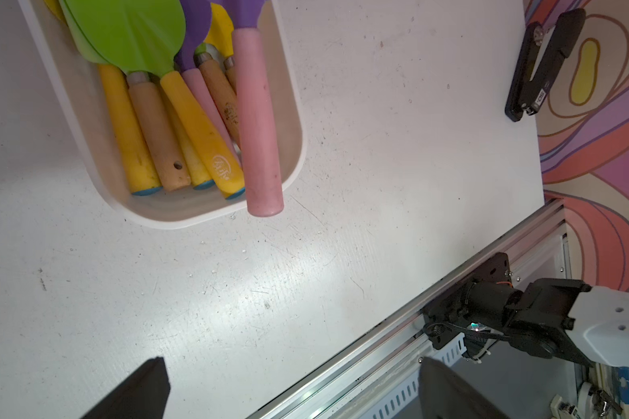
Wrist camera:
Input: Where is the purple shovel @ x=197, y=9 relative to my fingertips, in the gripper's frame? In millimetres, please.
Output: left 73, up 133, forward 198
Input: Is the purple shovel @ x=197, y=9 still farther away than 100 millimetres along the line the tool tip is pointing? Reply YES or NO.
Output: YES
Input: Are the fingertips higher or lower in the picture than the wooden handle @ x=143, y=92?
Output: lower
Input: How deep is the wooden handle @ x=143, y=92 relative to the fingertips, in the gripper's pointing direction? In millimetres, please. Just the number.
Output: 169
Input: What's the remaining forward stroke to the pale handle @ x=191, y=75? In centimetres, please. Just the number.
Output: 18.9
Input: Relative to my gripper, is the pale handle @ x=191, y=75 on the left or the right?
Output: left
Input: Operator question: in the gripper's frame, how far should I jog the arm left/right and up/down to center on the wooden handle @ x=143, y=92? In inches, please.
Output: left 4.5, up 3.1
